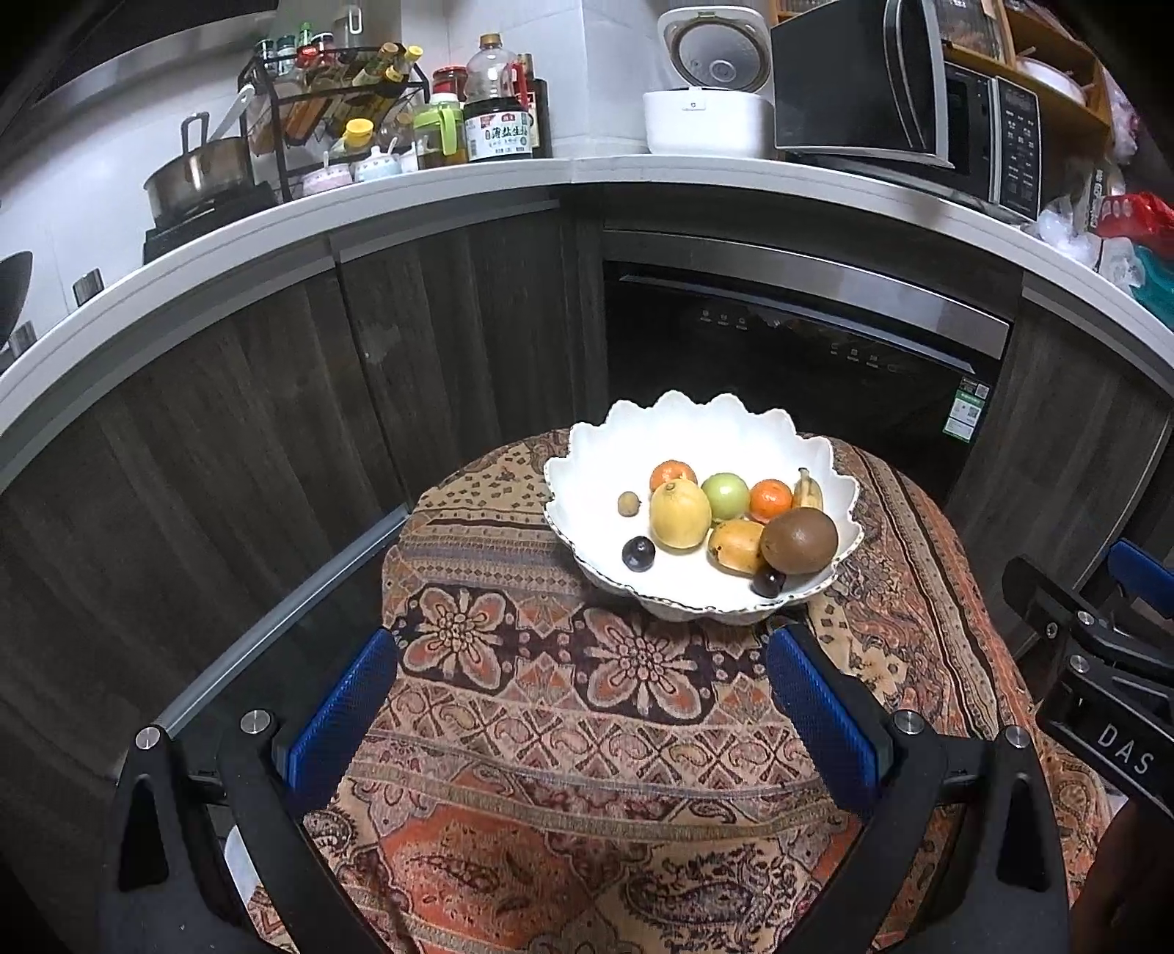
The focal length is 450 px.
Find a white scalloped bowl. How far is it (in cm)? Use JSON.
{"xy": [588, 459], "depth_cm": 44.5}
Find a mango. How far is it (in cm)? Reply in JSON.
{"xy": [736, 544], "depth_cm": 35.8}
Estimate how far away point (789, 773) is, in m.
0.24
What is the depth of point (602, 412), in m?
0.82
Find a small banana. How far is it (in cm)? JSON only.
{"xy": [808, 491], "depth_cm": 38.1}
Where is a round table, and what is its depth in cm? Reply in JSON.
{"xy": [558, 704], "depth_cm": 30.0}
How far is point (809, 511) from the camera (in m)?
0.32
